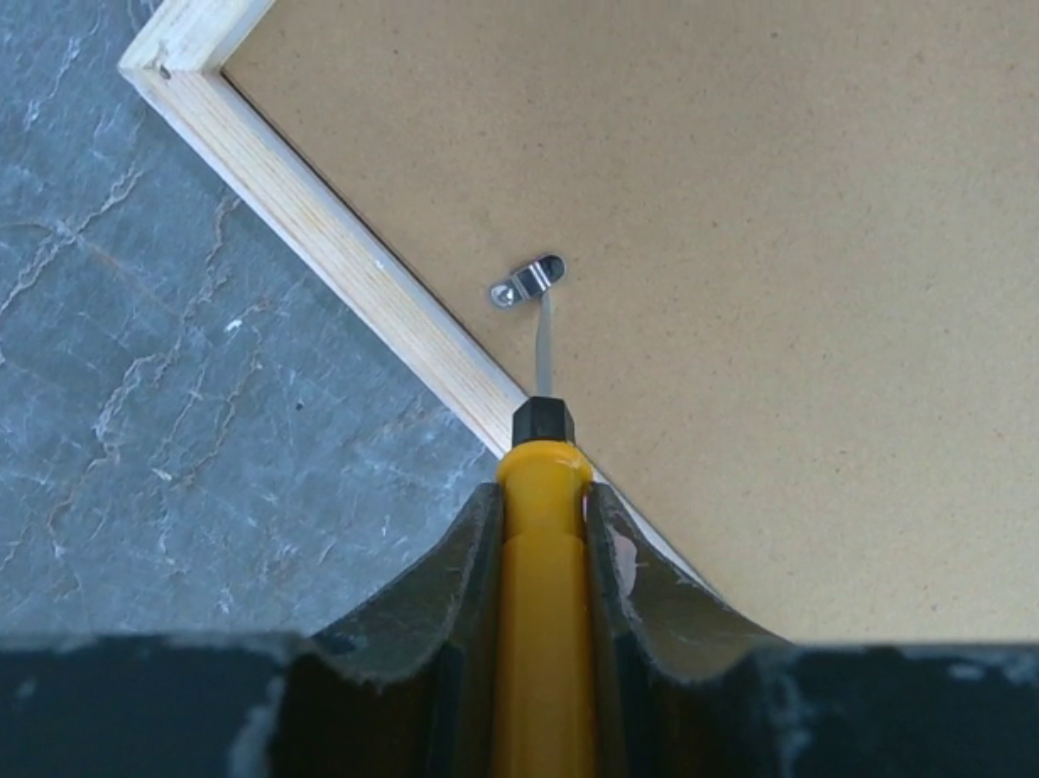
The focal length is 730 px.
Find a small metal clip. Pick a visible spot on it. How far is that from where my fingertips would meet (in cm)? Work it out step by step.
Where the fingertips would meet: pixel (546, 498), depth ≈ 14.9 cm
Small metal clip: pixel (536, 277), depth ≈ 19.5 cm
Ahead = object depth - fingertip depth = 19.5 - 14.9 = 4.6 cm
Right of the fingertips ≈ -0.3 cm
Down from the fingertips ≈ -5.3 cm
Distance = √(ahead² + right² + down²) = √(4.6² + (-0.3)² + (-5.3)²) = 7.0 cm
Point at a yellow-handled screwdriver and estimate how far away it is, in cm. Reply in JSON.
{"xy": [546, 750], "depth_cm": 9.2}
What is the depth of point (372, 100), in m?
0.183
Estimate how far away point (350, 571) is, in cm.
24.5
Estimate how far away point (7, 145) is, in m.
0.200
